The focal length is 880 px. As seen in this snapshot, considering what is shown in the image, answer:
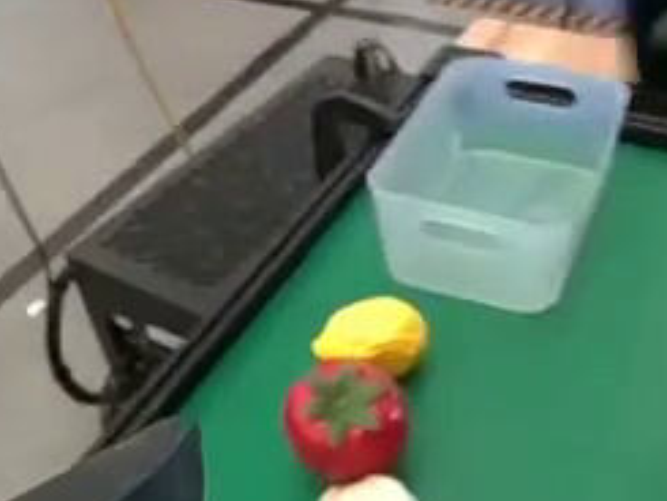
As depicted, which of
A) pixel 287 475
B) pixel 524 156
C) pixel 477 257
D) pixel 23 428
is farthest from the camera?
pixel 23 428

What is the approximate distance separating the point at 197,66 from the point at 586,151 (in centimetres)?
222.7

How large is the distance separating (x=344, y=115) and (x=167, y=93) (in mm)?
2004

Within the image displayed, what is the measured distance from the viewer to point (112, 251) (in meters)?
1.148

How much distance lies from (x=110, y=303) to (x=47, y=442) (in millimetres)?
620

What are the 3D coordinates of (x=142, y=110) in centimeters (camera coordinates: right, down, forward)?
(-54.2, -39.6, 260.4)

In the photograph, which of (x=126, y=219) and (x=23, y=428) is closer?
(x=126, y=219)

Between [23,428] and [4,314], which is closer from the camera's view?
[23,428]

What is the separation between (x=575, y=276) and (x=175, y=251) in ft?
2.085

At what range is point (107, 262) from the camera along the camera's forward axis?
1133 mm

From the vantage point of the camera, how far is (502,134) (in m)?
0.735

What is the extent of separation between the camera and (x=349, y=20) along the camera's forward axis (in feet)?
9.638

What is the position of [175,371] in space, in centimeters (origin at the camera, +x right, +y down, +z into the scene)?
(-9.9, 7.8, 56.2)

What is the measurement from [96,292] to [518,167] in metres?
0.648

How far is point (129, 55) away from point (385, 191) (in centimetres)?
246.0

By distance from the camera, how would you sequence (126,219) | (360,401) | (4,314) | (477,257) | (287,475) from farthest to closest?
(4,314)
(126,219)
(477,257)
(287,475)
(360,401)

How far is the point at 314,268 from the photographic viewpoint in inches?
25.58

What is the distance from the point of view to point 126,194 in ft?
7.477

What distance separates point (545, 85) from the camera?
0.704m

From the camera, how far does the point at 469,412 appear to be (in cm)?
52.9

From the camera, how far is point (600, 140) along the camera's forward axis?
0.698 metres

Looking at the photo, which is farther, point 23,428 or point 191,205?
point 23,428

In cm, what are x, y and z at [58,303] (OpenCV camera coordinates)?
(-46.7, 9.3, 152.9)
